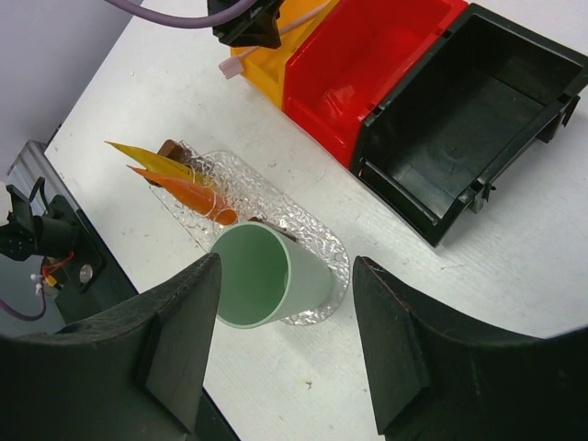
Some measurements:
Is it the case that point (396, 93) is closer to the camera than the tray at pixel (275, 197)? yes
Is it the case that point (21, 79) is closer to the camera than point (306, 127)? no
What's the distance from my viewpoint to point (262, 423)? 40.1 centimetres
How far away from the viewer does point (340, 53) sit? 43.0 centimetres
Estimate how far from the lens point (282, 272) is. 40.3 centimetres
